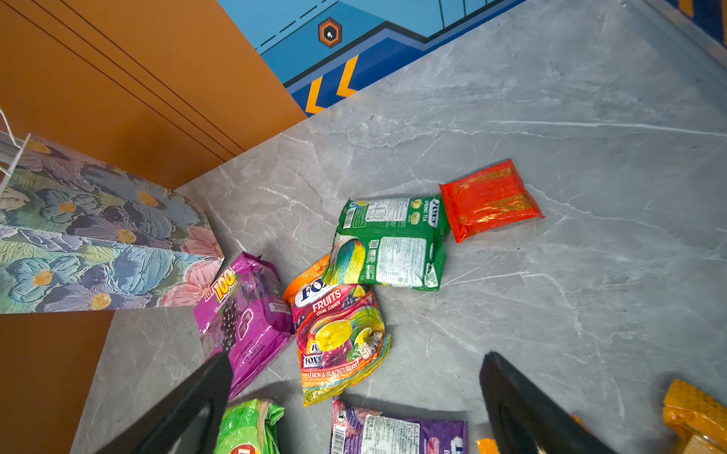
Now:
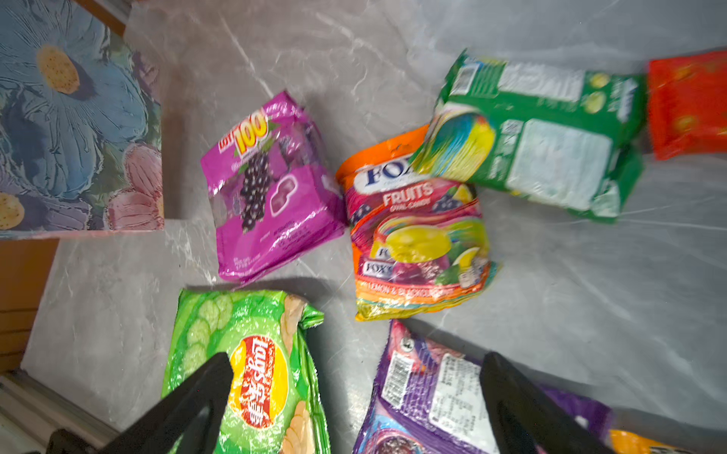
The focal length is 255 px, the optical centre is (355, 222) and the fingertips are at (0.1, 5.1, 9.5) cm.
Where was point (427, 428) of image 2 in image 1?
out of view
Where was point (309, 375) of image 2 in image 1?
out of view
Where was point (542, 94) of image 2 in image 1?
[388, 219]
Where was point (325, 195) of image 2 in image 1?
[271, 317]
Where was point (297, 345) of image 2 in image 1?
[267, 442]
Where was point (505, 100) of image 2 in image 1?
[370, 227]
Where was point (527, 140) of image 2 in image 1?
[381, 251]
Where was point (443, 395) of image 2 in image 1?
[366, 449]
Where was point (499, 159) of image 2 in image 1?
[369, 265]
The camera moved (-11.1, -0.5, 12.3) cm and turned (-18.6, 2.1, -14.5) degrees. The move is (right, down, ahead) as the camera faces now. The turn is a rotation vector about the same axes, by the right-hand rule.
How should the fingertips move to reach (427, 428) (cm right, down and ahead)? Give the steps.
Match in image 1: out of view, so can't triangulate
Depth ≈ 19.3 cm
Right of the camera ≈ 5.4 cm
Down from the camera ≈ 14.6 cm
From the fingertips = (right, down, depth) - fingertips = (5.4, 14.6, 19.3) - (0.1, 5.1, 9.5) = (5.3, 9.5, 9.8) cm
Between the fingers? no
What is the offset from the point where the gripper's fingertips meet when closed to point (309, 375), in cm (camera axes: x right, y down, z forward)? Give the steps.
Match in image 1: out of view, so can't triangulate
Depth ≈ 23.4 cm
Right of the camera ≈ -4.3 cm
Down from the camera ≈ 13.2 cm
From the fingertips = (right, down, depth) - fingertips = (-4.3, 13.2, 23.4) - (0.1, 5.1, 9.5) = (-4.4, 8.1, 13.9) cm
Between the fingers? no
